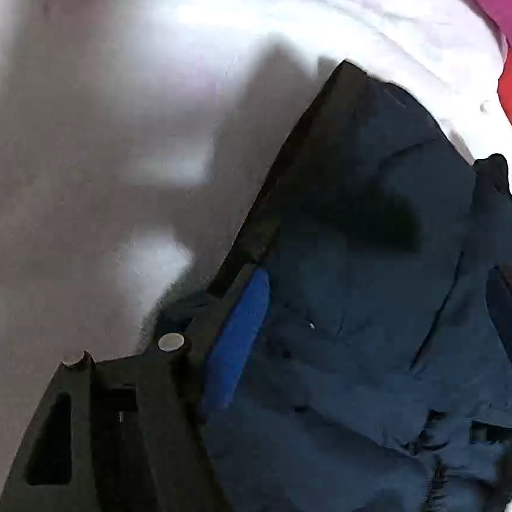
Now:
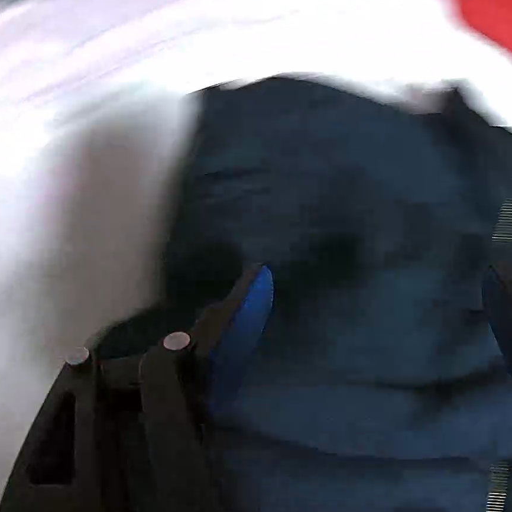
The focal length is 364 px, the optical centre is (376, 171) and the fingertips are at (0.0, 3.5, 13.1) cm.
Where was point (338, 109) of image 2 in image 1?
[423, 129]
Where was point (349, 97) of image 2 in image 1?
[437, 129]
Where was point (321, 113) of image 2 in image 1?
[411, 126]
